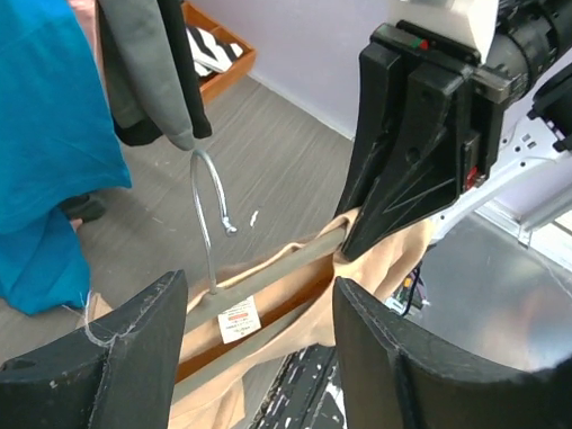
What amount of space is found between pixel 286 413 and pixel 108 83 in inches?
17.57

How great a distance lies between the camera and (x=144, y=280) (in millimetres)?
600

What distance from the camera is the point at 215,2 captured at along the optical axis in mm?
856

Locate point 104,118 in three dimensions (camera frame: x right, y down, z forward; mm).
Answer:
(-148, -78, 353)

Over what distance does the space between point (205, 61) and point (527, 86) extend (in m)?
0.624

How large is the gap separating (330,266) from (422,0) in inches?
6.38

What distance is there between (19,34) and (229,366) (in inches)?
9.78

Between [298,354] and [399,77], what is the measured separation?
1.544 ft

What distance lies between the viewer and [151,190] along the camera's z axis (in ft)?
2.224

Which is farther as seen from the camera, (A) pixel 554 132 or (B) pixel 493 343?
(B) pixel 493 343

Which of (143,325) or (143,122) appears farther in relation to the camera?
(143,122)

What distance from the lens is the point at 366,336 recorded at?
9.7cm

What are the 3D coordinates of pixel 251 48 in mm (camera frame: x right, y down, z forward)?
(-66, -314, 846)

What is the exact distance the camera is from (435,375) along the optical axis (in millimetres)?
63

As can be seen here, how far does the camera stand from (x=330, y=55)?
83.2 centimetres

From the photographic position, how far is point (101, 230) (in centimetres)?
61.8

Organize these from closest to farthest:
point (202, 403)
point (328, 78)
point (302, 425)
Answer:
1. point (202, 403)
2. point (302, 425)
3. point (328, 78)

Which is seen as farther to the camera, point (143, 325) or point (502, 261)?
point (502, 261)

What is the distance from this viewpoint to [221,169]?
74.1 cm

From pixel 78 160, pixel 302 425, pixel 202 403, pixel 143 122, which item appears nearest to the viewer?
pixel 202 403

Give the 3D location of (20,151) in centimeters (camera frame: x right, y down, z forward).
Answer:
(-21.1, -5.0, 34.1)

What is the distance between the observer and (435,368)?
0.235 ft
